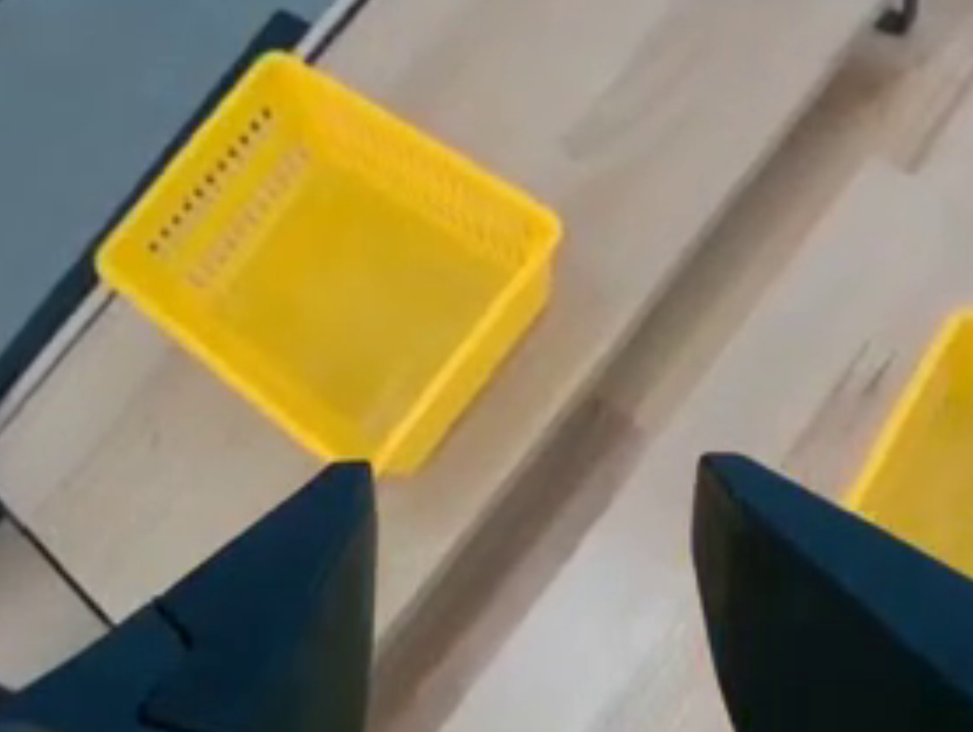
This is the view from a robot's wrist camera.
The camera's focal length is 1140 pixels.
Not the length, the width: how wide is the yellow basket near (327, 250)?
151 millimetres
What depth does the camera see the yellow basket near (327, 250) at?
482 millimetres
